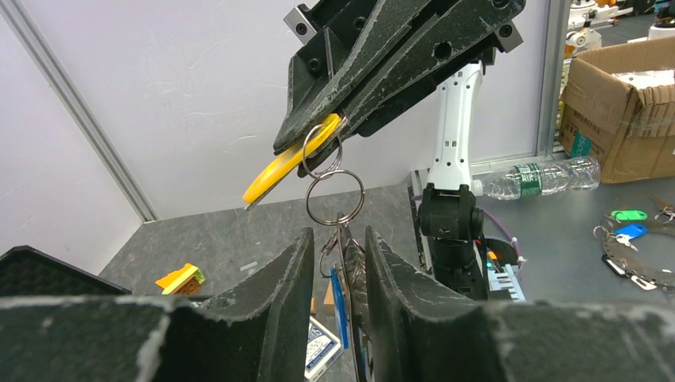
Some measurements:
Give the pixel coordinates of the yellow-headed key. [277, 172]
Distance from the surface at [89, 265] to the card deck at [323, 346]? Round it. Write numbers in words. Sixty-two centimetres
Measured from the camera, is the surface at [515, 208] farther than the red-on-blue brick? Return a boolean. No red-on-blue brick in view
